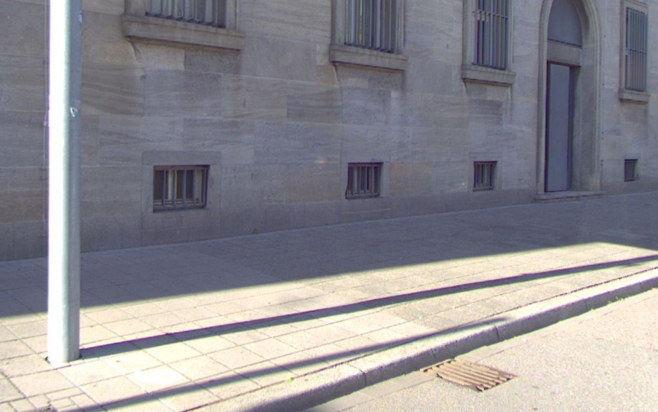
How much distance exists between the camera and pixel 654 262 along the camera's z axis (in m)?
8.43

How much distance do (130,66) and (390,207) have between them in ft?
16.1

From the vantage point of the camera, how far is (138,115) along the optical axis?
296 inches

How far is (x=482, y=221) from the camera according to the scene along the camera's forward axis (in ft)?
35.6

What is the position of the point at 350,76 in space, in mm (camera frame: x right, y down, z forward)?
(306, -1843, 10020)

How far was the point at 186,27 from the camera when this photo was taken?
7.77 meters

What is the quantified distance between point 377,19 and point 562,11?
6603 millimetres

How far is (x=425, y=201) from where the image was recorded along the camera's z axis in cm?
1152

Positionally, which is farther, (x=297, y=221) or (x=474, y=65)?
(x=474, y=65)

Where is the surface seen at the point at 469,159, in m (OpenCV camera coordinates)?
(2.48, -0.81, 12.39)

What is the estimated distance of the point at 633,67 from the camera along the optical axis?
17.0 metres

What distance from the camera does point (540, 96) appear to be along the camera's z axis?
1409 centimetres

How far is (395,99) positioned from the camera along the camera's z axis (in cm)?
1080

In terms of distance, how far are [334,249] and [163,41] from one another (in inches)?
121

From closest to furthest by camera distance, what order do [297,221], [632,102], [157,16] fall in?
[157,16], [297,221], [632,102]

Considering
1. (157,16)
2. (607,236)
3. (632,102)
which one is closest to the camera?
(157,16)

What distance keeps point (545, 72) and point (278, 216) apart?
7.55 meters

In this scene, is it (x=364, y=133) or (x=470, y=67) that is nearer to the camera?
(x=364, y=133)

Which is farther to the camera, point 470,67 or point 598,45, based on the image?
point 598,45

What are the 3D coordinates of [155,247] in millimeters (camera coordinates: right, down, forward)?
(-1944, 454, 7517)

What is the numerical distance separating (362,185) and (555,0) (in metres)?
6.79

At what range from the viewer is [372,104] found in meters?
10.4

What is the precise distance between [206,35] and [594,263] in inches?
204
